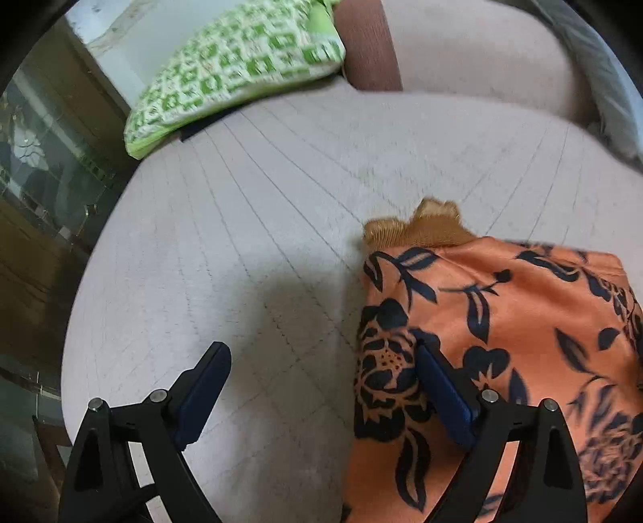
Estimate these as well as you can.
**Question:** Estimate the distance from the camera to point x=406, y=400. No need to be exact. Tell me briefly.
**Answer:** The camera is separated from point x=406, y=400 by 0.09 m.

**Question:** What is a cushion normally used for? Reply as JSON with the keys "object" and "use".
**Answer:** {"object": "cushion", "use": "supporting or comforting someone who is sitting or leaning"}

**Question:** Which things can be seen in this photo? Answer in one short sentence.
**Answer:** A pale upholstered seat, a green and white cushion, other cushions, an orange floral fabric item and black gripper jaws are in view.

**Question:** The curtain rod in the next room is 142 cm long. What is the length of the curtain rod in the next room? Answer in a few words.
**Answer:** 142 cm

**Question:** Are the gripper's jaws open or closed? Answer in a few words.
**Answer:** Open

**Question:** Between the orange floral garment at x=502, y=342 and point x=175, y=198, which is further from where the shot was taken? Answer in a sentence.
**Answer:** Comparing point x=175, y=198 with the orange floral garment at x=502, y=342, the object at greater depth is point x=175, y=198.

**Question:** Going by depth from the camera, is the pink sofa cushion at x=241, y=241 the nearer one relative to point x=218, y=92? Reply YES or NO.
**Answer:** YES.

